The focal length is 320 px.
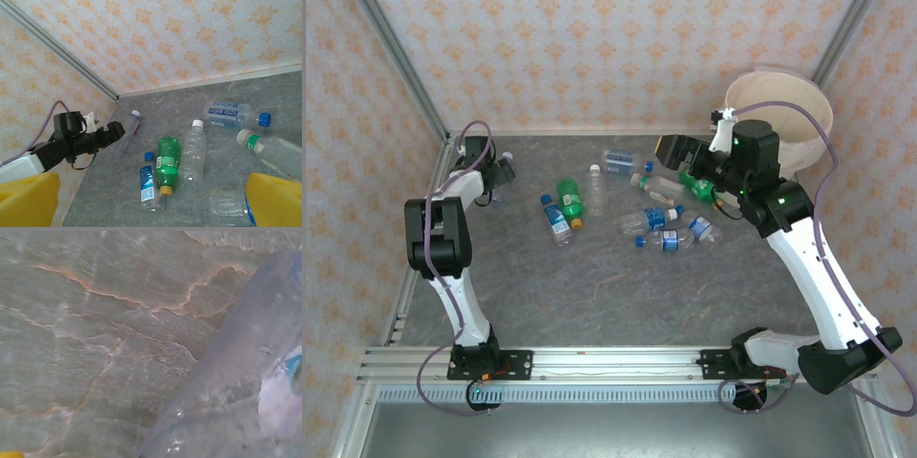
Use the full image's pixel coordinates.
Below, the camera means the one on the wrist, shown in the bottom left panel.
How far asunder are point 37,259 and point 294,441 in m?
0.148

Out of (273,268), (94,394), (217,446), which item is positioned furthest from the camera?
(94,394)

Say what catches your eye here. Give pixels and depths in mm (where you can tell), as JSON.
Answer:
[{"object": "worktop", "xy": [36, 315], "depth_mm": 165}, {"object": "white-capped clear bottle", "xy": [273, 380]}]

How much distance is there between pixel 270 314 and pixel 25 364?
0.115 metres

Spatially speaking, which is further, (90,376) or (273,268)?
(90,376)

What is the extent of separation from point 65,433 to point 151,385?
0.151 feet

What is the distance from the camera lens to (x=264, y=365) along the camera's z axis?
11.2cm

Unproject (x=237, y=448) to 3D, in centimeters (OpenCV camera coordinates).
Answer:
(2.9, 3.4, 10.4)

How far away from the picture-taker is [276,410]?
108mm

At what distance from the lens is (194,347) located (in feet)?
0.535

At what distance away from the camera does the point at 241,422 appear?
0.348 ft

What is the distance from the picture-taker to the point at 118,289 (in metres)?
0.169

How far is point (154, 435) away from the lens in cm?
11.2

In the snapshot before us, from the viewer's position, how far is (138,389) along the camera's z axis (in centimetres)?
15.8

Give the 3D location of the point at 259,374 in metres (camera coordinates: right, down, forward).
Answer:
(0.038, 0.010, 0.111)

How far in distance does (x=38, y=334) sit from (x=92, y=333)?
0.087 ft

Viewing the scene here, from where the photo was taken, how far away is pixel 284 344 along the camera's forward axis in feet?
0.377

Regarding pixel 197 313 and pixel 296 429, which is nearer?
pixel 296 429
